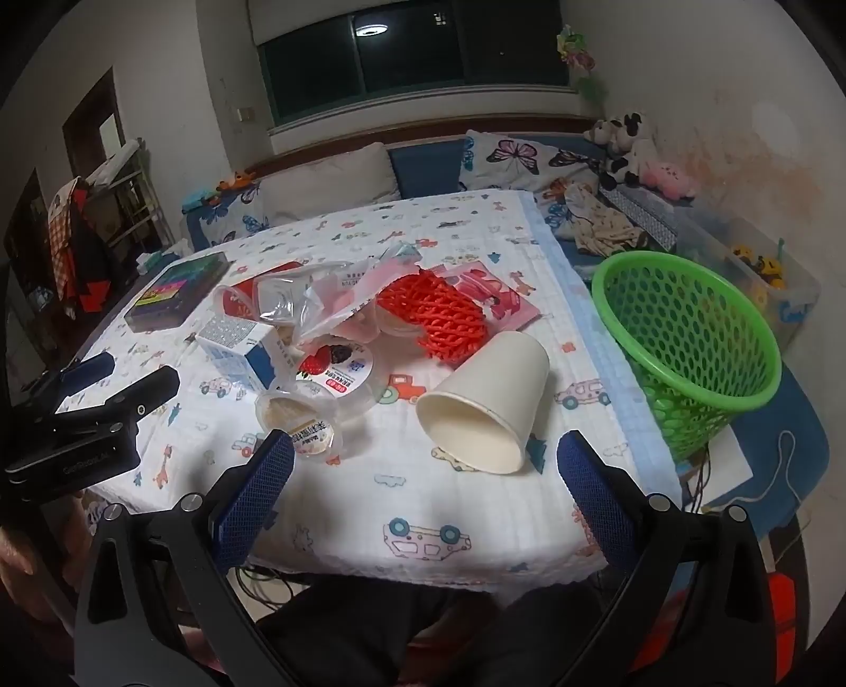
Q: Would a block dropped immediately to the image-right of the small jelly cup near (x=304, y=428) crowd the space between the small jelly cup near (x=304, y=428) and the white paper cup near (x=488, y=404)?
A: yes
Q: Which direction, right or left in the image, do you nudge the white paper cup near (x=488, y=404) to move it nearer the small jelly cup near (x=304, y=428)?
A: left
